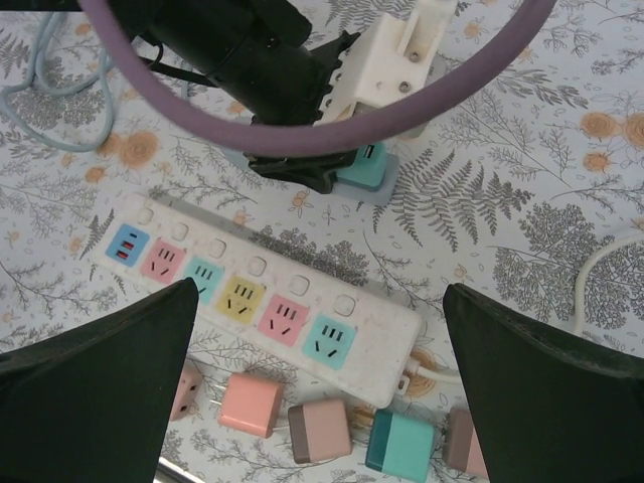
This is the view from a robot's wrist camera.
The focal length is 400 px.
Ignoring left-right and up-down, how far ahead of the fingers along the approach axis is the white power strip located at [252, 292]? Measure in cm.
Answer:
10.1 centimeters
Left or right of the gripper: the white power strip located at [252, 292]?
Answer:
left
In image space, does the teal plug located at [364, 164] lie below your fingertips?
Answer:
no
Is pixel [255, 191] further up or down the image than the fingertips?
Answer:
up
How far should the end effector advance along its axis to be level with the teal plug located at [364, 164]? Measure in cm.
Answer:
18.3 centimeters
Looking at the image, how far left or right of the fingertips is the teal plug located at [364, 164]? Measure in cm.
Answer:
right: 3.5 centimeters
